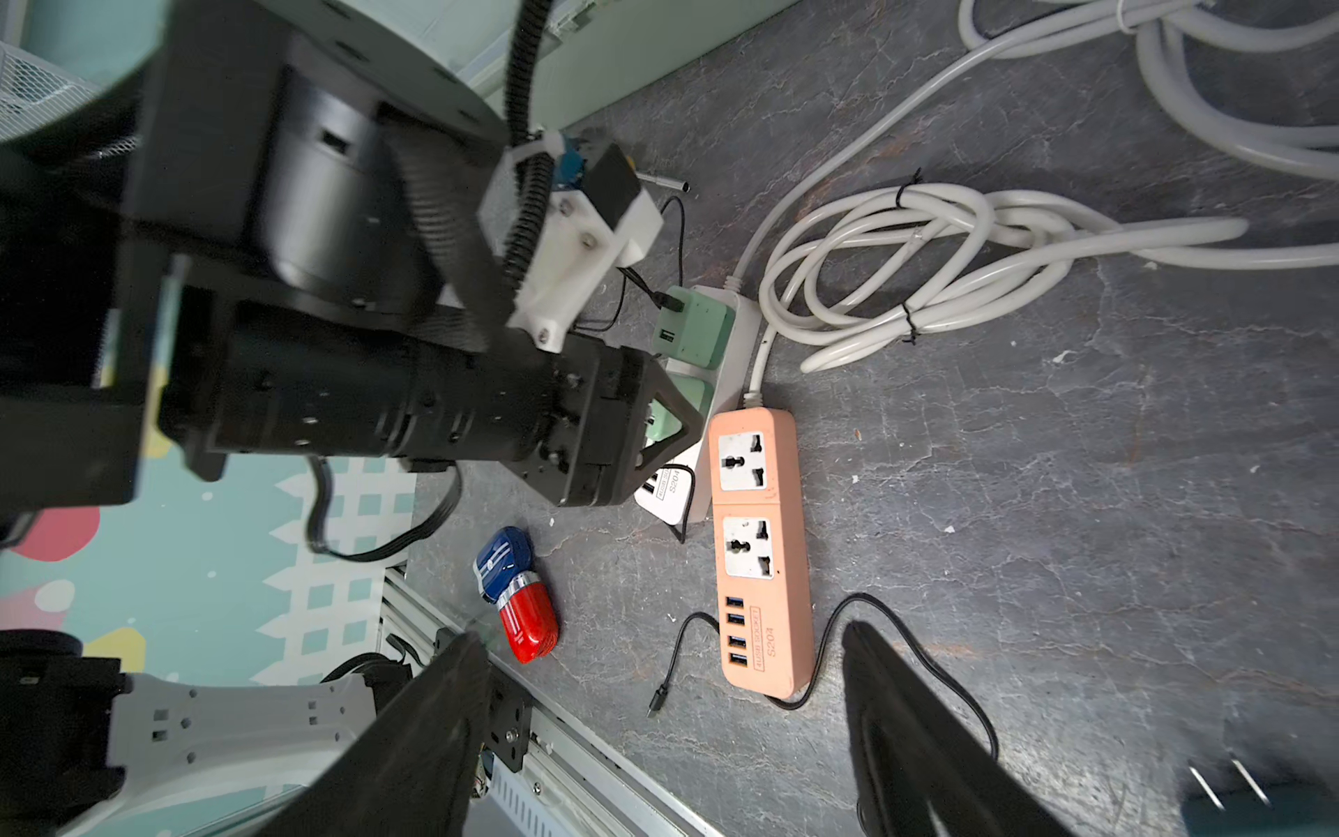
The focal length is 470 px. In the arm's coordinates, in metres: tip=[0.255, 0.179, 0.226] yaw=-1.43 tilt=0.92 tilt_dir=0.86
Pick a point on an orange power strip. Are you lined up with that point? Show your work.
Orange power strip: at (761, 551)
Spot straight below the gripper: (661, 672)
Gap right in the image: about -0.080 m (measured in the arm's xy plane; from this camera angle, the point appears right of the landing spot)
Gap up in the image: about 0.003 m
Image right, in the arm's axes = (cos(yaw), sin(yaw)) = (cos(-1.43), sin(-1.43)) = (0.140, -0.990)
Image up, in the arm's axes = (-sin(yaw), cos(yaw)) = (0.990, 0.140)
Move = gap right * image right + gap up * image up = -0.080 * (0.140, -0.990) + 0.003 * (0.990, 0.140) = (-0.008, 0.080) m
Goal = tip + move = (0.255, 0.179) + (-0.008, 0.080) = (0.247, 0.259) m
Length of the move = sqrt((-0.008)^2 + 0.080^2) = 0.080 m
Lined up (within 0.02 m)? 0.080 >= 0.02, so no
